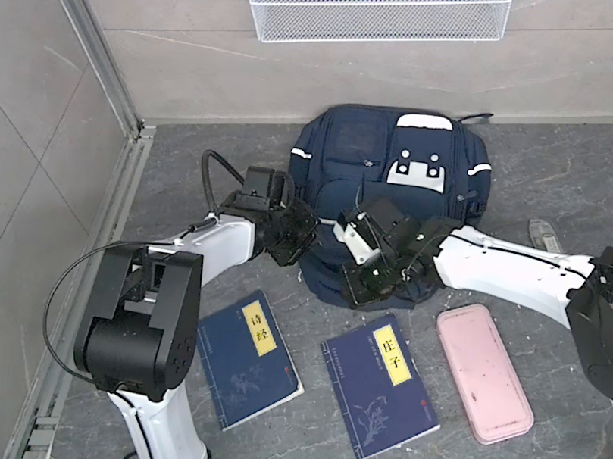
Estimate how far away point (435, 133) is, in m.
1.138
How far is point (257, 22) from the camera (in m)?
0.929
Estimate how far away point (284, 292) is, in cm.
96.4
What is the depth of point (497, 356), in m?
0.869
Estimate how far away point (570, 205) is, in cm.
109.1
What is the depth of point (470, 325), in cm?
90.2
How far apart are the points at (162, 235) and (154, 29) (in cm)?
40.5
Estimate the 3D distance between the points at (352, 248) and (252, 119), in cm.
54.0
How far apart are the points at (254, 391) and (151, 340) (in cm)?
39.6
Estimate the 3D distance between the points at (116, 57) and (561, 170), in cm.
95.5
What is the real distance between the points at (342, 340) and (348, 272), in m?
0.167
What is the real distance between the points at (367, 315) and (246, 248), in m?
0.317
